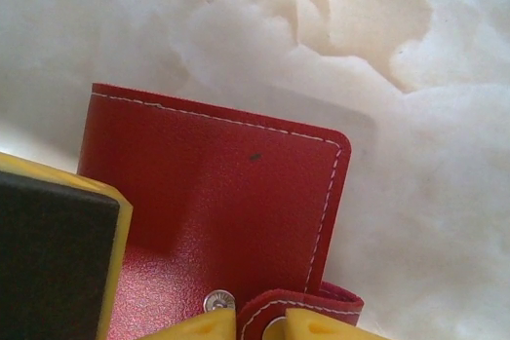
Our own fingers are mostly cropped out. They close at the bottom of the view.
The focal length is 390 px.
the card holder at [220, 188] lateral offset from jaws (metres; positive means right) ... -0.01
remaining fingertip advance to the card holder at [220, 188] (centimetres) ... 2
